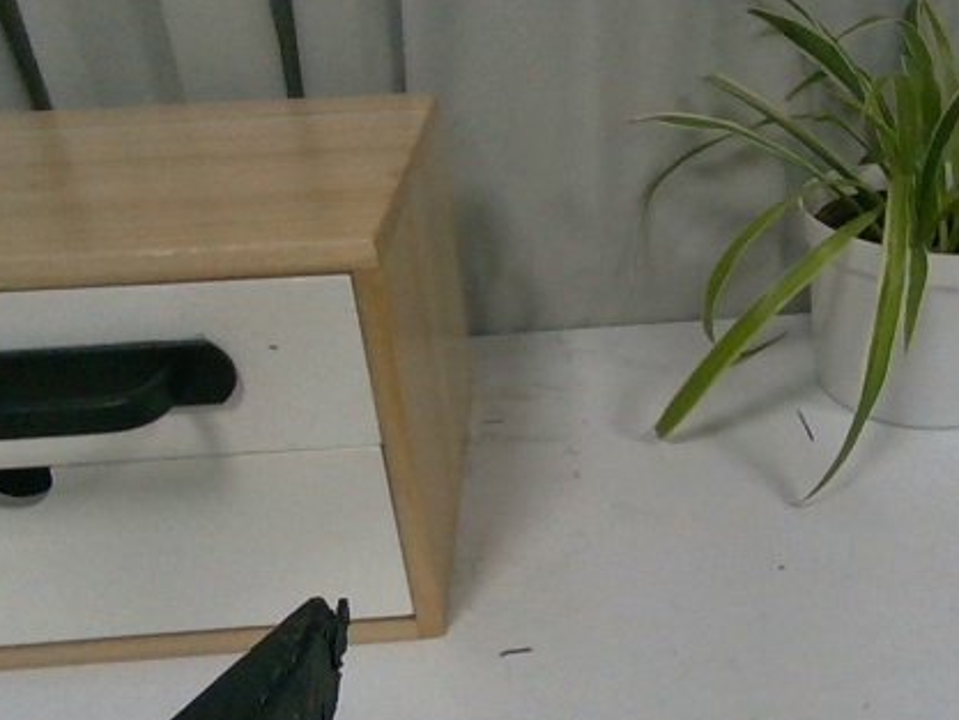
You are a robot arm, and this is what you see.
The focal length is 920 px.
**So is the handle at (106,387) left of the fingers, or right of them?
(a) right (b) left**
(b)

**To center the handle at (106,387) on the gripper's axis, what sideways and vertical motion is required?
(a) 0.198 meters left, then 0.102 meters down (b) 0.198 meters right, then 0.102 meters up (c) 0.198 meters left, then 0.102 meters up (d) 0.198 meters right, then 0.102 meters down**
(a)

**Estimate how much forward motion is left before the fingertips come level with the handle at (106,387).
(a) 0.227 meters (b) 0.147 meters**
(a)

